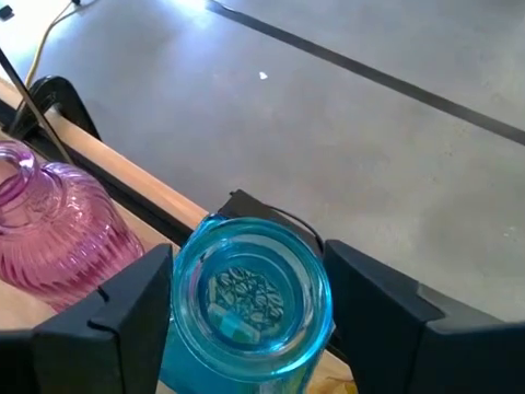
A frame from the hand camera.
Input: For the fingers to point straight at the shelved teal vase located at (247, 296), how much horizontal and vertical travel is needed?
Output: 1 mm to the left / 8 mm down
